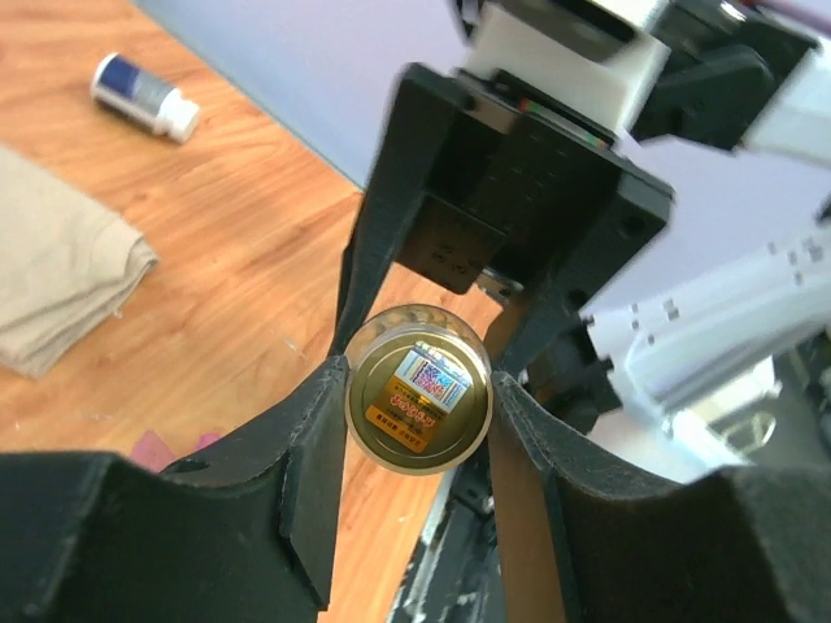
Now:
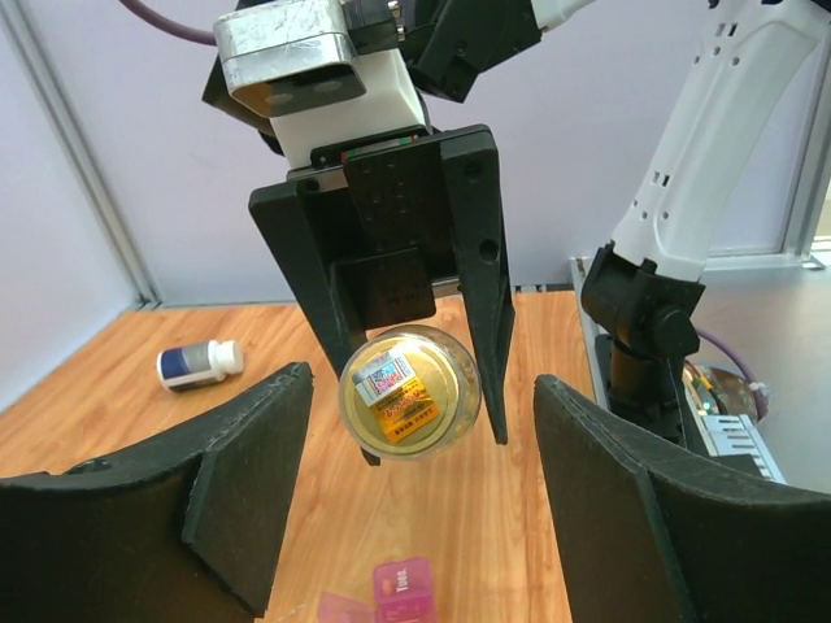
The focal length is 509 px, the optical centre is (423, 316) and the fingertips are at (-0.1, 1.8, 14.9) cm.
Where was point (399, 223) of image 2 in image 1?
[512, 203]
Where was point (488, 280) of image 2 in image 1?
[553, 327]
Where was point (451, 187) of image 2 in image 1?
[598, 224]
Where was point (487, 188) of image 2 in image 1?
[627, 250]
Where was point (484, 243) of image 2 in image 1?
[576, 292]
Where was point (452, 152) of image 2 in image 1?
[630, 194]
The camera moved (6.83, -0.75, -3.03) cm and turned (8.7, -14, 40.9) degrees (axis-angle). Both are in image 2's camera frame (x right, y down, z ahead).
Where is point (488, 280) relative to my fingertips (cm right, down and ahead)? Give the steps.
In image 1: (553, 327)
Lens distortion: small
With the camera's turn undone = (553, 327) rotated by (-8.7, 14, -40.9) degrees = (686, 261)
Parallax in x = 686 - 488 = 198 px
Pixels from centre = 686 - 423 = 263 px
Depth = (focal length * move right - pixels from centre * move ahead) / parallax = (509 * 6.83 - 263 * (-3.03)) / 198 = (3476.47 - (-796.89)) / 198 = 4273.36 / 198 = 21.6 cm
Right of the camera = (x - centre x) * depth / focal length = (488 - 423) * 21.6 / 509 = 2.8 cm
Down from the camera = (y - centre y) * depth / focal length = (280 - 316) * 21.6 / 509 = -1.5 cm
Offset = (right, down, depth) - fingertips = (2.8, -1.5, 21.6) - (-0.1, 1.8, 14.9) = (2.9, -3.3, 6.7) cm
Between the fingers? no
